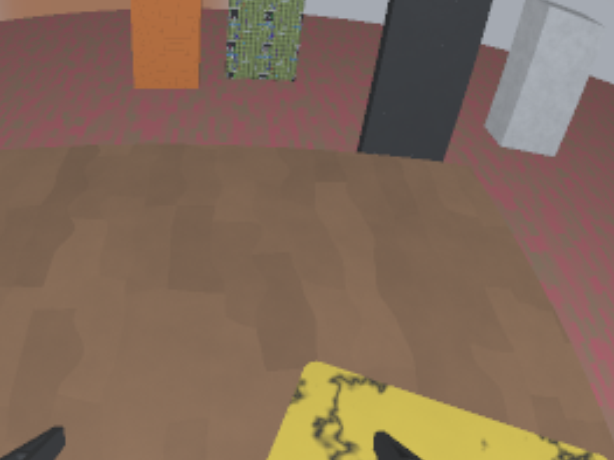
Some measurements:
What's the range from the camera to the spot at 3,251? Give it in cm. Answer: 35.5 cm
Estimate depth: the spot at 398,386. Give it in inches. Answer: 12.3 in
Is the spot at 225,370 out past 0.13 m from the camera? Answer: yes
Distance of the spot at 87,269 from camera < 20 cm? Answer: no
